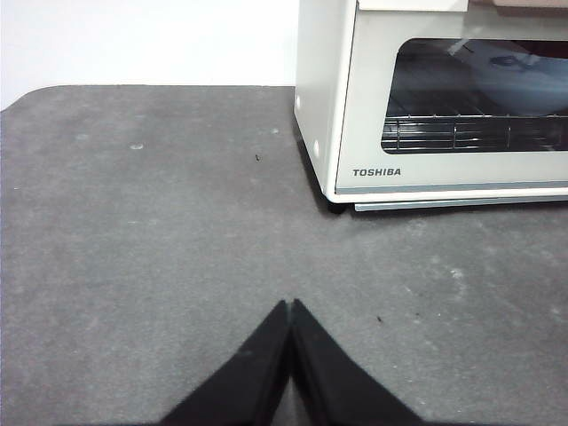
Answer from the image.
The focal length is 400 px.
What's farther from the viewpoint: pixel (476, 362) or pixel (498, 181)? Pixel (498, 181).
Tell me the distance from the camera to pixel (200, 327). ~26.3 cm.
how much further is pixel (117, 106) than pixel (262, 261) from the cam ~27.0 cm.
